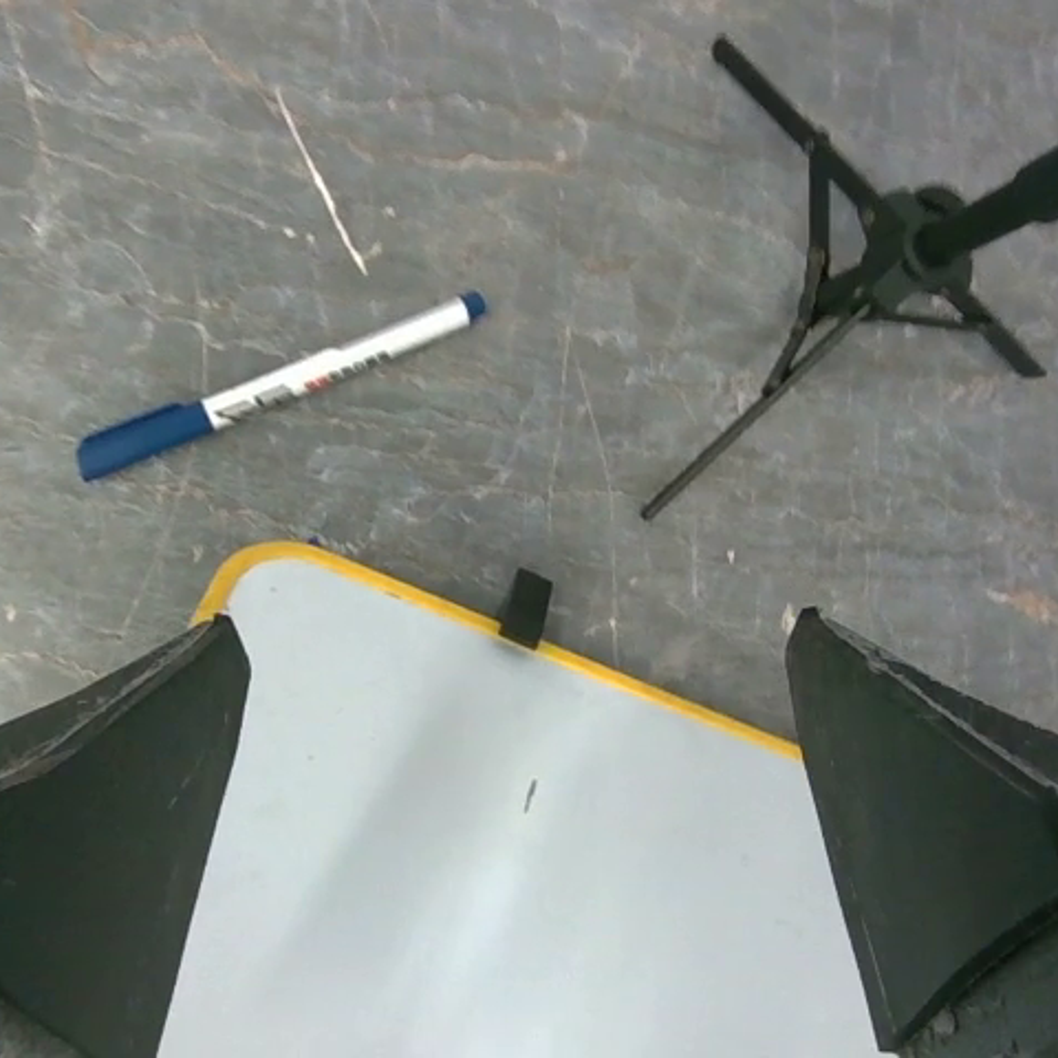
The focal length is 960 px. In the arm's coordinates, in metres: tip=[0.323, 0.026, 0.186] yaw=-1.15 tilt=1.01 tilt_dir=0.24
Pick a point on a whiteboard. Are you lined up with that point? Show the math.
Whiteboard: pixel (521, 871)
Going straight down, the gripper lands at: (381, 632)
Gap right in the image ~ 0.050 m
Gap up in the image ~ -0.082 m
Image right, in the arm's axes = (cos(yaw), sin(yaw)) = (cos(-1.15), sin(-1.15)) = (0.408, -0.913)
Image up, in the arm's axes = (-sin(yaw), cos(yaw)) = (0.913, 0.408)
Move = gap right * image right + gap up * image up = 0.050 * (0.408, -0.913) + (-0.082) * (0.913, 0.408) = (-0.054, -0.079) m
New position = tip + move = (0.323, 0.026) + (-0.054, -0.079) = (0.269, -0.053) m
Length of the move = sqrt((-0.054)**2 + (-0.079)**2) = 0.096 m
Lined up (within 0.02 m)? 0.096 >= 0.02, so no
